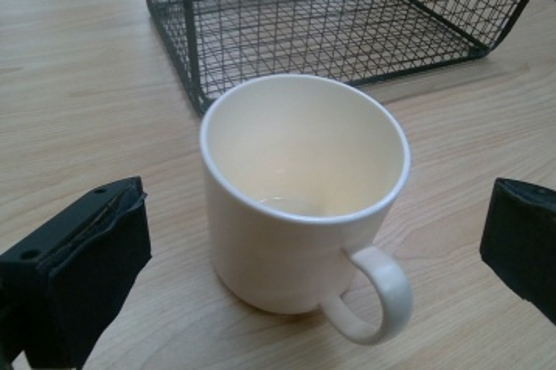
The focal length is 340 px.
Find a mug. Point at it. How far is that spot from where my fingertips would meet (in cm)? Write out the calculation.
Where the fingertips would meet: at (309, 189), depth ~ 11.2 cm
Mug: at (303, 143), depth ~ 19.0 cm
Forward = object depth - fingertip depth = 19.0 - 11.2 = 7.8 cm
Right of the fingertips ~ 0.4 cm
Down from the fingertips ~ -2.4 cm
Straight-line distance = sqrt(forward**2 + right**2 + down**2) = sqrt(7.8**2 + 0.4**2 + (-2.4)**2) = 8.2 cm
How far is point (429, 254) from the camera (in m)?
0.209
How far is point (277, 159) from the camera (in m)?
0.196
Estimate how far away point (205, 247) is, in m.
0.201
